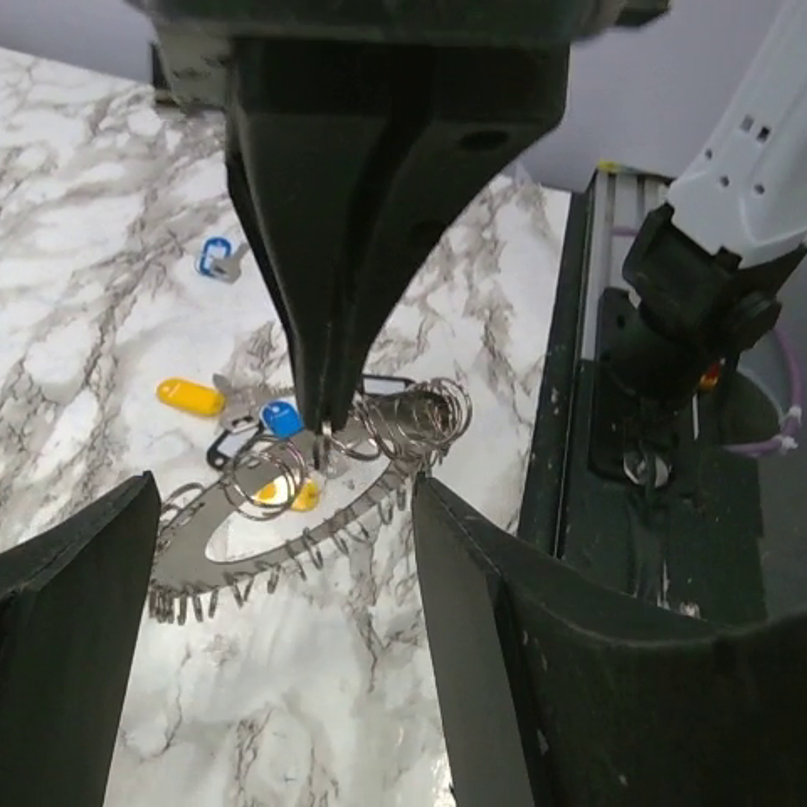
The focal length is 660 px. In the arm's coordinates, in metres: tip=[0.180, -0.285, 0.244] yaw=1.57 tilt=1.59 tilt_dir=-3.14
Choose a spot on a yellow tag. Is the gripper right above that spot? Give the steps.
Yellow tag: at (179, 394)
Spot straight below the gripper: (270, 754)
Offset right in the picture ≈ -0.072 m
Offset up in the picture ≈ 0.220 m
Picture right, in the arm's axes = (cos(yaw), sin(yaw)) = (cos(1.57), sin(1.57)) = (0.001, 1.000)
Picture up, in the arm's axes = (-sin(yaw), cos(yaw)) = (-1.000, 0.001)
Move = offset right · picture right + offset up · picture up = -0.072 · (0.001, 1.000) + 0.220 · (-1.000, 0.001) = (-0.220, -0.072) m
Goal = tip + move = (0.180, -0.285) + (-0.220, -0.072) = (-0.040, -0.357) m
Distance to move = √((-0.220)² + (-0.072)²) = 0.231 m
Lined up (within 0.02 m)? 0.231 ≥ 0.02, so no
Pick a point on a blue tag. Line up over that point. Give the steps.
Blue tag: at (279, 416)
Spot straight below the gripper: (270, 754)
Offset right in the picture ≈ -0.002 m
Offset up in the picture ≈ 0.207 m
Picture right, in the arm's axes = (cos(yaw), sin(yaw)) = (cos(1.57), sin(1.57)) = (0.001, 1.000)
Picture up, in the arm's axes = (-sin(yaw), cos(yaw)) = (-1.000, 0.001)
Move = offset right · picture right + offset up · picture up = -0.002 · (0.001, 1.000) + 0.207 · (-1.000, 0.001) = (-0.207, -0.002) m
Goal = tip + move = (0.180, -0.285) + (-0.207, -0.002) = (-0.027, -0.287) m
Distance to move = √((-0.207)² + (-0.002)²) = 0.207 m
Lined up before the move (within 0.02 m)? 0.207 ≥ 0.02, so no
